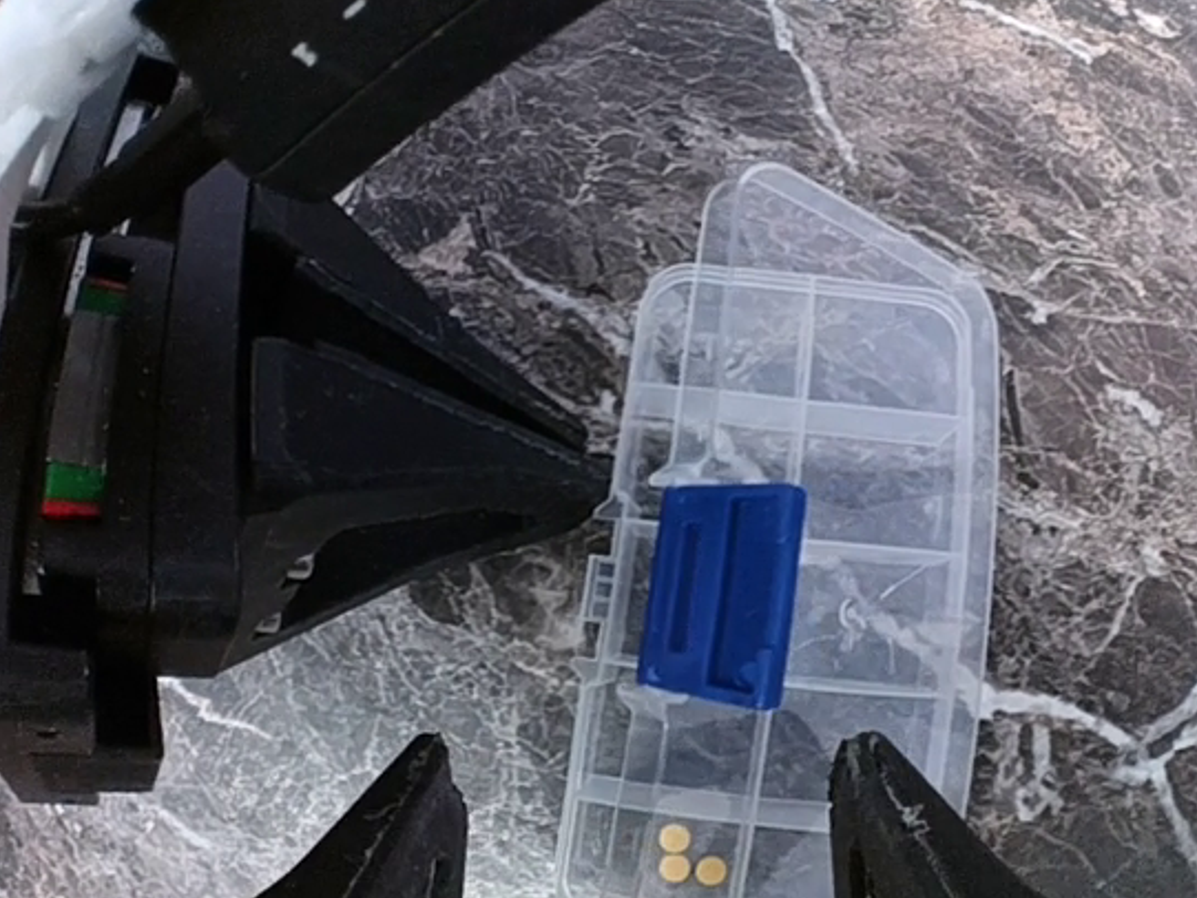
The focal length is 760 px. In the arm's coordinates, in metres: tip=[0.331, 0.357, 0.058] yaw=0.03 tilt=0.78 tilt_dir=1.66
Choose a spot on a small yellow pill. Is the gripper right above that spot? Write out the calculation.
Small yellow pill: at (673, 868)
Spot straight below the gripper: (664, 735)
Error right in the picture ≈ 0.001 m
Error up in the picture ≈ -0.028 m
Picture right, in the arm's axes = (cos(yaw), sin(yaw)) = (cos(0.03), sin(0.03)) = (1.000, 0.030)
Picture up, in the arm's axes = (-sin(yaw), cos(yaw)) = (-0.030, 1.000)
Move = error right · picture right + error up · picture up = 0.001 · (1.000, 0.030) + (-0.028) · (-0.030, 1.000) = (0.002, -0.028) m
Target = tip + move = (0.331, 0.357) + (0.002, -0.028) = (0.333, 0.329) m
Length of the move = √(0.002² + (-0.028)²) = 0.028 m
Lined up (within 0.02 m)? 0.028 ≥ 0.02, so no
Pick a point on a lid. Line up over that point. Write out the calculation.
Lid: at (815, 359)
Spot straight below the gripper: (664, 735)
Error right in the picture ≈ 0.032 m
Error up in the picture ≈ 0.076 m
Picture right, in the arm's axes = (cos(yaw), sin(yaw)) = (cos(0.03), sin(0.03)) = (1.000, 0.030)
Picture up, in the arm's axes = (-sin(yaw), cos(yaw)) = (-0.030, 1.000)
Move = error right · picture right + error up · picture up = 0.032 · (1.000, 0.030) + 0.076 · (-0.030, 1.000) = (0.030, 0.077) m
Target = tip + move = (0.331, 0.357) + (0.030, 0.077) = (0.361, 0.434) m
Length of the move = √(0.030² + 0.077²) = 0.083 m
Lined up before moving (within 0.02 m)? 0.083 ≥ 0.02, so no
